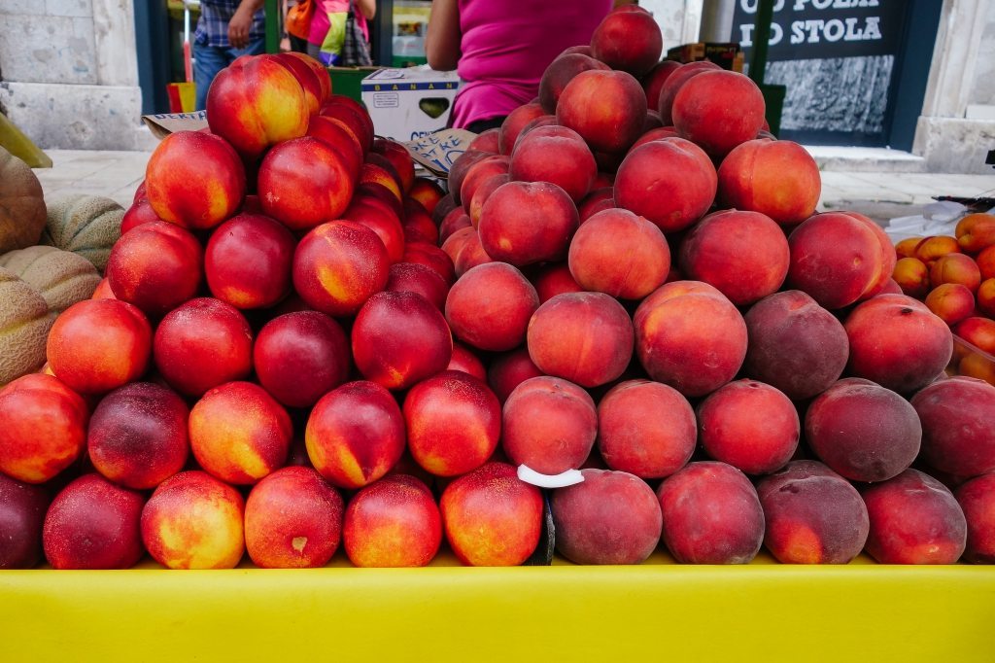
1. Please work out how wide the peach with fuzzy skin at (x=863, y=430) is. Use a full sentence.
The breadth of the peach with fuzzy skin at (x=863, y=430) is about 7.4 centimetres.
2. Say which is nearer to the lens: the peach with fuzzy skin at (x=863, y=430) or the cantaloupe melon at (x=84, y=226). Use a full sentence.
Between the peach with fuzzy skin at (x=863, y=430) and the cantaloupe melon at (x=84, y=226), the one more in the foreground is the peach with fuzzy skin.
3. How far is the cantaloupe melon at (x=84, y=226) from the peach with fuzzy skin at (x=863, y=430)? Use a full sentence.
The vector from the cantaloupe melon at (x=84, y=226) to the peach with fuzzy skin at (x=863, y=430) has a length of 88.5 centimetres.
